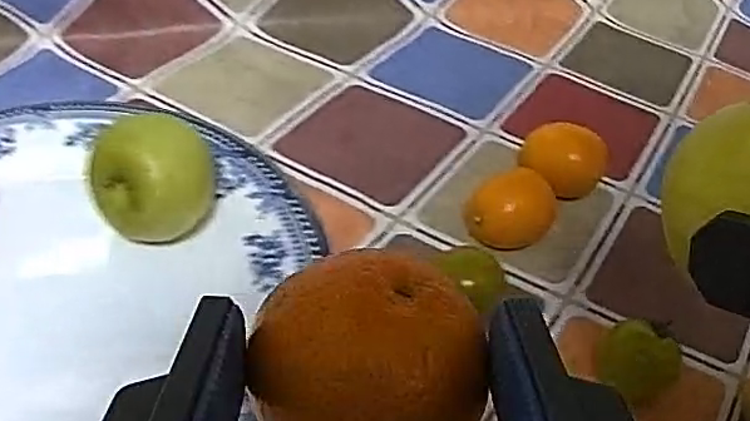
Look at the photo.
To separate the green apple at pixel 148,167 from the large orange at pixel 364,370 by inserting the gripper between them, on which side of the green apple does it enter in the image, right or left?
right
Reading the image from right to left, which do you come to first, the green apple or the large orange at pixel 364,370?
the large orange
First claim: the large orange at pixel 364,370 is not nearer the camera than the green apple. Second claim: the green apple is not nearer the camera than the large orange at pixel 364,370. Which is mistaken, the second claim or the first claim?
the first claim
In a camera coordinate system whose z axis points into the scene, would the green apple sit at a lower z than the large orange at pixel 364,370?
no
